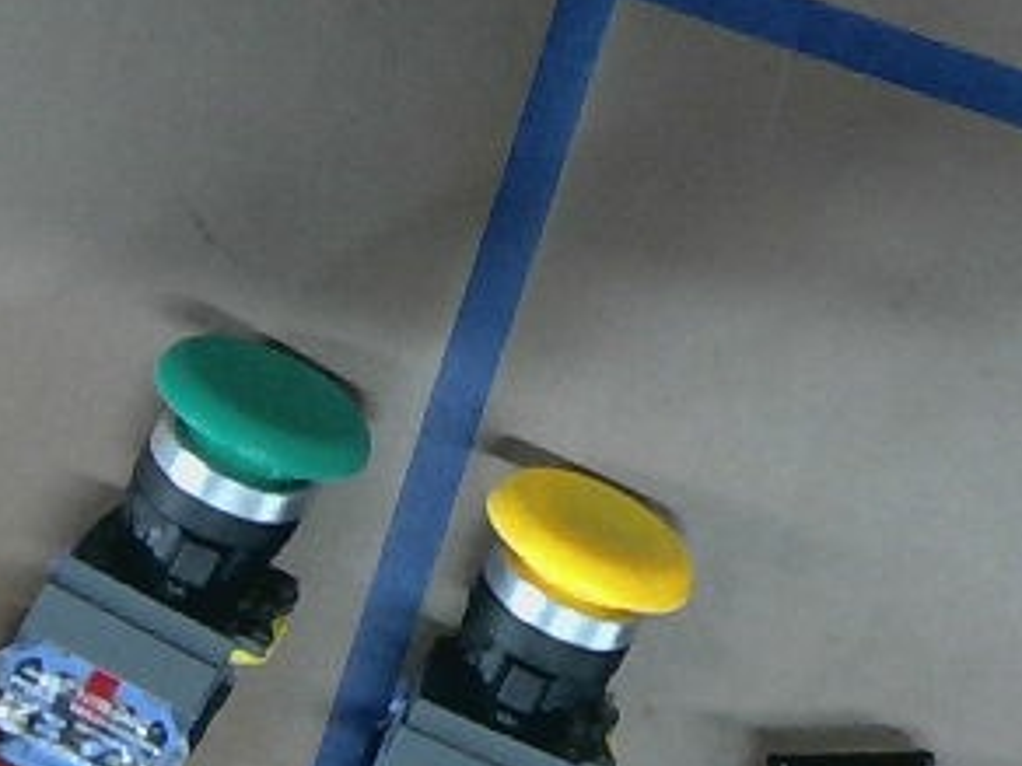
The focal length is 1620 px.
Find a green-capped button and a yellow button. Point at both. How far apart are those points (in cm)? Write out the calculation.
Green-capped button: at (267, 417), depth ≈ 26.8 cm
Yellow button: at (579, 533), depth ≈ 27.3 cm
Offset across the image ≈ 5.5 cm
Depth offset = 27.3 - 26.8 = 0.5 cm
Total distance = sqrt(offset across the image^2 + depth offset^2) = sqrt(5.5^2 + 0.5^2) = 5.5 cm
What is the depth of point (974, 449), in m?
0.30
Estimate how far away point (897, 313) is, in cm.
29.8
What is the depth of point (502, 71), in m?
0.29
